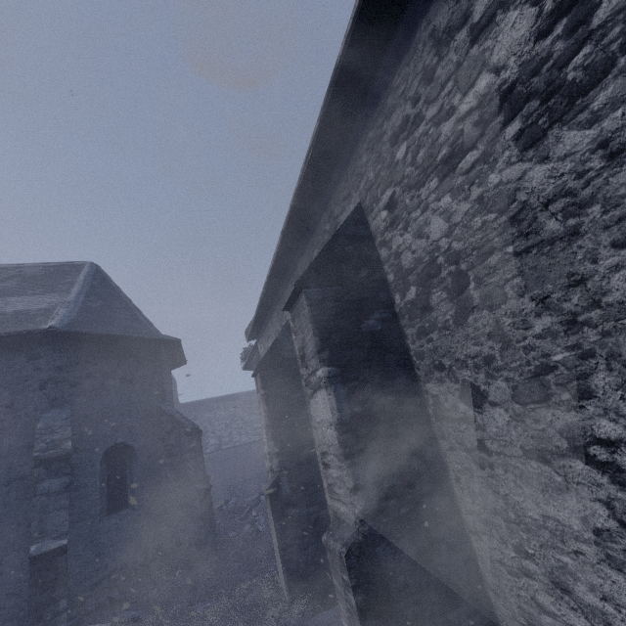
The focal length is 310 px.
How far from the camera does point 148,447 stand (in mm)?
9938

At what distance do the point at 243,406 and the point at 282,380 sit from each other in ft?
113

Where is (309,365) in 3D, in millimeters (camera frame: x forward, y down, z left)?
(3477, 581, 38)

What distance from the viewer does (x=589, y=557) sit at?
2029 millimetres

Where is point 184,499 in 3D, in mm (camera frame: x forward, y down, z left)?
(9633, 5735, 3958)

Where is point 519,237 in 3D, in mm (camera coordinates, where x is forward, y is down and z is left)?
(2236, -542, -1478)

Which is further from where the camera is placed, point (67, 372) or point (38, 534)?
point (67, 372)

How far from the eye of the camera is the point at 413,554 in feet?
9.18

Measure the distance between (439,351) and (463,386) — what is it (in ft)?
1.29

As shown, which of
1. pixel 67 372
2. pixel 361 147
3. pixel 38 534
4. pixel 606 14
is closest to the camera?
pixel 606 14

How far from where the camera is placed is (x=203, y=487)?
9.84 metres

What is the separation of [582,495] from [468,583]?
1.55m

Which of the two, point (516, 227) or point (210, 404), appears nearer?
point (516, 227)

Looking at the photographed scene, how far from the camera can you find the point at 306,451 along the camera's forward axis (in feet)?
22.8

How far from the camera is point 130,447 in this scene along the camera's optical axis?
952 centimetres

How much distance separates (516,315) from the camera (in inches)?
91.2

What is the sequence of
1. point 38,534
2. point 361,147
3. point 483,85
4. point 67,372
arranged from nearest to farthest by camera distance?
point 483,85, point 361,147, point 38,534, point 67,372

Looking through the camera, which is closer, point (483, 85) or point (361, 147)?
point (483, 85)

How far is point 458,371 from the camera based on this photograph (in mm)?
2898

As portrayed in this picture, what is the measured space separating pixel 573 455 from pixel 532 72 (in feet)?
8.27

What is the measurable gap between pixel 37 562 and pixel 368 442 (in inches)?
311

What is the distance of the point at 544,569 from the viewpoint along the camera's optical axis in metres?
2.32

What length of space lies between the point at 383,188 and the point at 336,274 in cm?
116
